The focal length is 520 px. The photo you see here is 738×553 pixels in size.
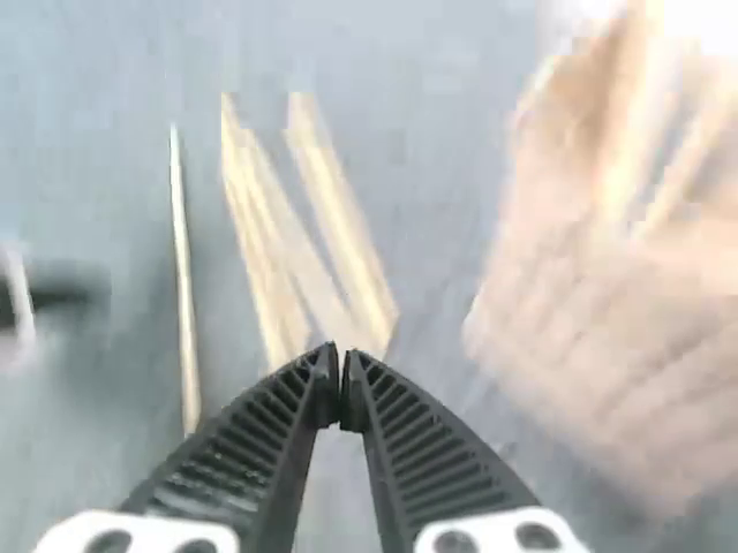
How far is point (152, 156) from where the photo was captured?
39.6 cm

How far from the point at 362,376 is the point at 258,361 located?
20.4 cm

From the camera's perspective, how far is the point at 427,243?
340mm

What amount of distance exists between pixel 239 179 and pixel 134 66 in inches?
6.46

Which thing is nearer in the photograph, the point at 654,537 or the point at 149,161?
the point at 654,537

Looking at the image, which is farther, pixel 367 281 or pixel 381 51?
pixel 381 51

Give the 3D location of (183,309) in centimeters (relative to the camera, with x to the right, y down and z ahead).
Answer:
(-11.2, 2.5, 32.9)

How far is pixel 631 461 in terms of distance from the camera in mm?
269

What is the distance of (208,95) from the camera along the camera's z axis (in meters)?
0.423

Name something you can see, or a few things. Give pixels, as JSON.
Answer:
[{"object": "basket", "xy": [611, 311]}]

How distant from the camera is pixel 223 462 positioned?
8.9 cm

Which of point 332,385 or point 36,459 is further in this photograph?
point 36,459

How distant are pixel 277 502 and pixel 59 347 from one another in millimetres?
295

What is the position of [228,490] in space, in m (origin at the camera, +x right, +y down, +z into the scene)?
(-0.021, 0.035, 0.085)

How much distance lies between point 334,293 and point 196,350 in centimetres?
9.0

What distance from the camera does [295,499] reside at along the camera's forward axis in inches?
3.95

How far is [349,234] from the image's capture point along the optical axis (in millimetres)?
348

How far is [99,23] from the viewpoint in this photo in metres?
0.477
